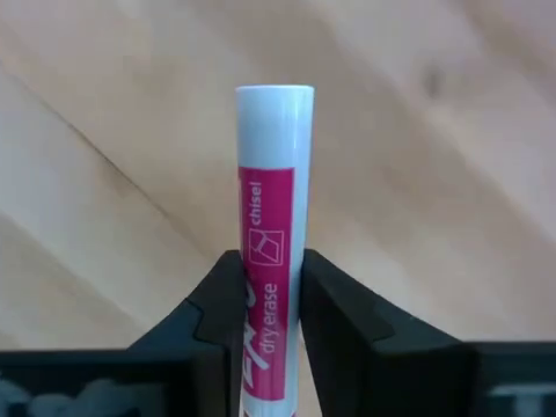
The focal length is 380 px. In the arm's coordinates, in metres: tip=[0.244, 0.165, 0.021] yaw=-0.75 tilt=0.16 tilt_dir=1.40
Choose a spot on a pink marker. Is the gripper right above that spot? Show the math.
Pink marker: pixel (271, 232)
Going straight down, the gripper lands at: (277, 269)
Error right in the picture ≈ -0.002 m
Error up in the picture ≈ 0.017 m
Picture right, in the arm's axes = (cos(yaw), sin(yaw)) = (cos(-0.75), sin(-0.75)) = (0.732, -0.682)
Picture up, in the arm's axes = (-sin(yaw), cos(yaw)) = (0.682, 0.732)
Move = error right * picture right + error up * picture up = -0.002 * (0.732, -0.682) + 0.017 * (0.682, 0.732) = (0.010, 0.014) m
New position = tip + move = (0.244, 0.165) + (0.010, 0.014) = (0.254, 0.179) m
Distance to move = sqrt(0.010^2 + 0.014^2) = 0.017 m
Lined up (within 0.02 m)? 0.017 < 0.02, so yes
